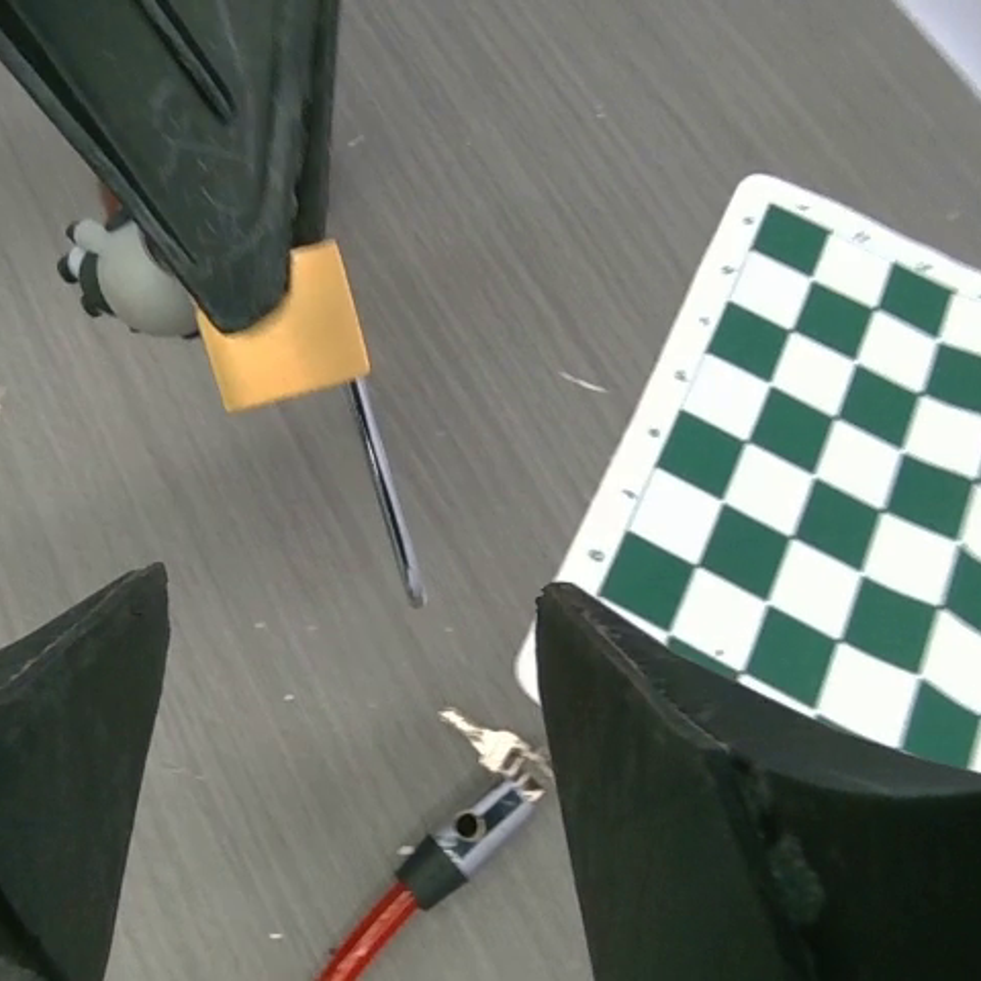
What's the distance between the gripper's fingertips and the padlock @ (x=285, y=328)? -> approximately 2.0 inches
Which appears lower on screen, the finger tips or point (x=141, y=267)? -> the finger tips
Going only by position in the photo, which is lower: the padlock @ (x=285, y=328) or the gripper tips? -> the gripper tips
